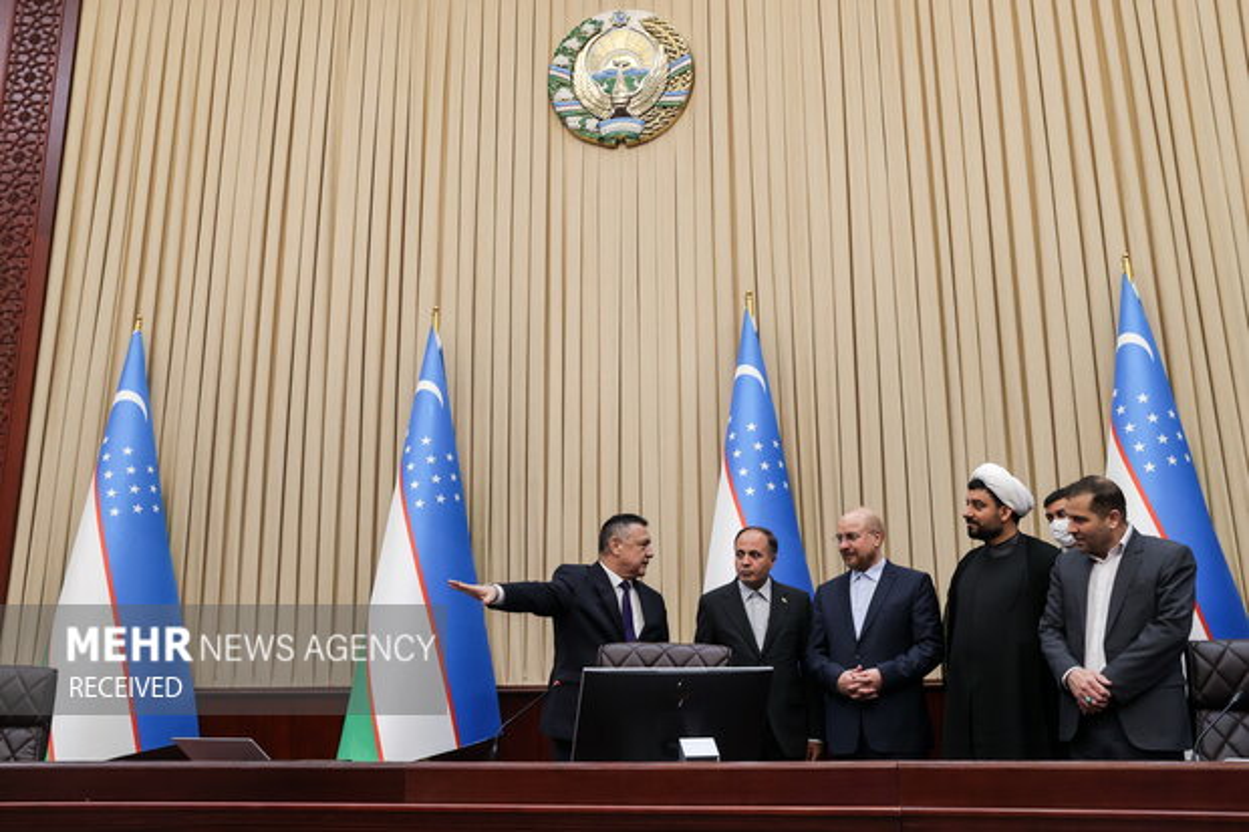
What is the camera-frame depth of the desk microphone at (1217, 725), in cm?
278.1
